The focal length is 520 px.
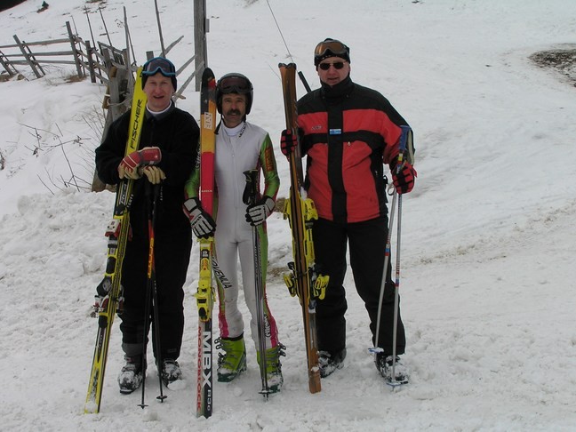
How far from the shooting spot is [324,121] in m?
3.43

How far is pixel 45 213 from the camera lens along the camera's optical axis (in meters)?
6.62

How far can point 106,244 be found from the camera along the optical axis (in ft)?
20.1

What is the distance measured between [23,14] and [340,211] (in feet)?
92.8

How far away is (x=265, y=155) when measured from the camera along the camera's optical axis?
3.47m

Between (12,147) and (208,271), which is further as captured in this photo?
(12,147)

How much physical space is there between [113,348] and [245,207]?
6.12 ft

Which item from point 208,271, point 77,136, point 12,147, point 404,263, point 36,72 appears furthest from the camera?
point 36,72

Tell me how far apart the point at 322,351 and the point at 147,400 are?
1.27 metres

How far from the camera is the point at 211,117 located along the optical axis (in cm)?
341

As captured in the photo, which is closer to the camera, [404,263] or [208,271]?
[208,271]

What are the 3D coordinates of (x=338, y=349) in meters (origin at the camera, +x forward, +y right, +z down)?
(3.84, 0.37, 0.99)

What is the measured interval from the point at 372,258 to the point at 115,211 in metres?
1.75

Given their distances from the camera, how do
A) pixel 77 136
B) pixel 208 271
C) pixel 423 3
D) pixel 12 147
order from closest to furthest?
1. pixel 208 271
2. pixel 77 136
3. pixel 12 147
4. pixel 423 3

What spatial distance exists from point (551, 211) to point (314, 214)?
156 inches

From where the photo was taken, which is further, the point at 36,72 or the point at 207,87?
the point at 36,72

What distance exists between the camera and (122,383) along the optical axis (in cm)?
358

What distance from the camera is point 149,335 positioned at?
14.0 ft

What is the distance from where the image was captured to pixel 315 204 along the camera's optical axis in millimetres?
3559

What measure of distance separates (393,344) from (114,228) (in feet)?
6.64

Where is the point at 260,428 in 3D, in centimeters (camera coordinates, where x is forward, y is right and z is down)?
(311, -17, 127)

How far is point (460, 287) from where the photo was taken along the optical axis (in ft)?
16.4

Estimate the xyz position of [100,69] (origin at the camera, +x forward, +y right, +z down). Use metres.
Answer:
(13.05, -4.69, -3.67)
